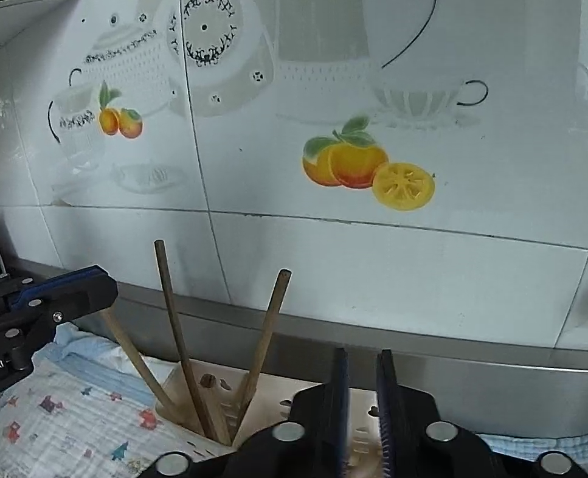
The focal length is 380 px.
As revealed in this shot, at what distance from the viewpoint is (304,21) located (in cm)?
23.0

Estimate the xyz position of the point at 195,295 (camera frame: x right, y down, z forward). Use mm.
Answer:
(-113, 62, 412)

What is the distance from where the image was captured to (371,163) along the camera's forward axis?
0.264 metres

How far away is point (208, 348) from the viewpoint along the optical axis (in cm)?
40.9

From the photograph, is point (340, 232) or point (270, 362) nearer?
point (340, 232)

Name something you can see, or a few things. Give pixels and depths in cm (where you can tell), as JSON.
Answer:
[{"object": "cloth", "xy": [55, 461]}, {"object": "holder", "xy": [262, 413], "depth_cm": 27.4}]

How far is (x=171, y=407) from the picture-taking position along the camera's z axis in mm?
256

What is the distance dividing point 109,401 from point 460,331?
43.6 centimetres

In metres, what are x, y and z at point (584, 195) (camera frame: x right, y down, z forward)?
(0.204, -0.036, 0.207)

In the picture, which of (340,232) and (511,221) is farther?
(340,232)

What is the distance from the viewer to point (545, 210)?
0.741ft

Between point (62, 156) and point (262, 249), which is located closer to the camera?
point (262, 249)

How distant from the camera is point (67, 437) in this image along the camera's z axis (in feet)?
1.210

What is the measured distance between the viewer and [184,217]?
35.9 cm

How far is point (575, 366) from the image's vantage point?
24.9 cm

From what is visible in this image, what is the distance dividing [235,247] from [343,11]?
0.226 meters

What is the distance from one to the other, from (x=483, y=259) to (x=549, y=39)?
174 mm

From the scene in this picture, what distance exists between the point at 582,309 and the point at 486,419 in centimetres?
15.1
